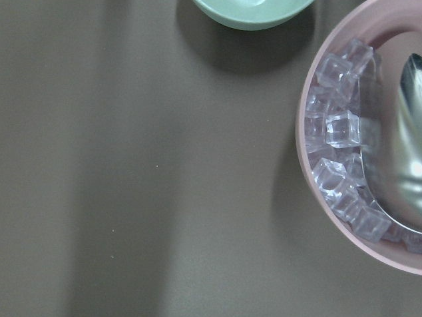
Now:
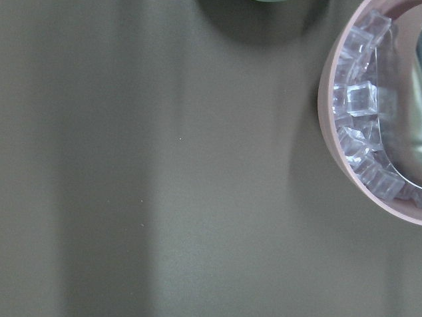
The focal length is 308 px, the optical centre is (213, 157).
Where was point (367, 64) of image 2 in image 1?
[350, 94]
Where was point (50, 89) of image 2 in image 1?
[31, 112]
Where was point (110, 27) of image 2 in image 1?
[93, 53]
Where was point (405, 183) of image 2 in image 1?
[391, 222]
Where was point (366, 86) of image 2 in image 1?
[346, 116]
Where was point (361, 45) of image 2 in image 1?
[341, 74]
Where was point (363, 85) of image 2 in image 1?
[343, 114]
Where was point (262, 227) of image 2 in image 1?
[242, 266]
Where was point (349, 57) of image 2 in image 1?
[330, 86]
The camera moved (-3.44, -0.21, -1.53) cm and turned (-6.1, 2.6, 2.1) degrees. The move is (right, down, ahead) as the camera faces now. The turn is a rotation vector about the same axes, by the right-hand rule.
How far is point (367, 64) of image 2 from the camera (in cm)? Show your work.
In image 1: (350, 94)
Lens distortion: small
With the camera's turn undone = (350, 94) rotated by (6.1, -2.6, -2.1) degrees = (334, 56)
Parallax in x = 334 - 367 = -33 px
Pixels from centre = 334 - 213 = 121 px
Depth = (focal length * move right - pixels from centre * move ahead) / parallax = (308 * (-3.44) - 121 * (-1.53)) / (-33) = (-1059.52 - (-185.13)) / (-33) = -874.39 / (-33) = 26.5 cm
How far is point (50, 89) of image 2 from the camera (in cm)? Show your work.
In image 1: (31, 112)
Lens distortion: small
With the camera's turn undone = (31, 112) rotated by (6.1, -2.6, -2.1) degrees = (5, 83)
Parallax in x = 5 - 50 = -45 px
Pixels from centre = 5 - 213 = -208 px
Depth = (focal length * move right - pixels from centre * move ahead) / parallax = (308 * (-3.44) - (-208) * (-1.53)) / (-45) = (-1059.52 - 318.24) / (-45) = -1377.76 / (-45) = 30.6 cm
